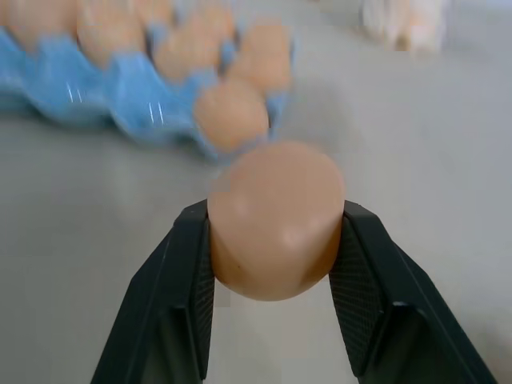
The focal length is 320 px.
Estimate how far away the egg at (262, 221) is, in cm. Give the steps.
Real span ≈ 3.3 cm
Edges: (210, 221), (341, 221)
Apparent span = 341 - 210 = 131 px
Distance from the camera = focal length · real span / apparent span = 320 · 3.3 / 131 = 8.1 cm
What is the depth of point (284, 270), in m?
0.074
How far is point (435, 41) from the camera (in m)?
0.374
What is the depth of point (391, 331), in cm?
6.0
